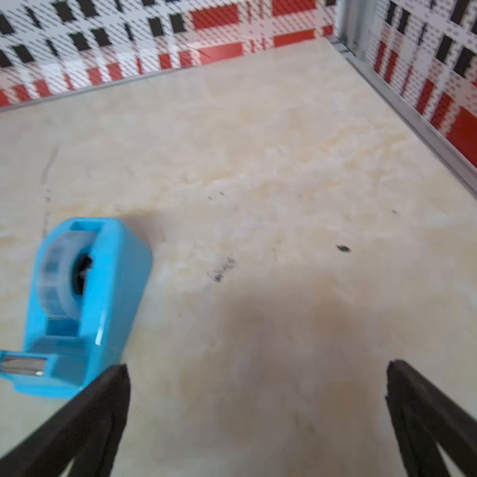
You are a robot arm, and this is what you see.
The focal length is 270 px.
end effector lateral offset to the blue tape dispenser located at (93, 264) - 100 millimetres to the left
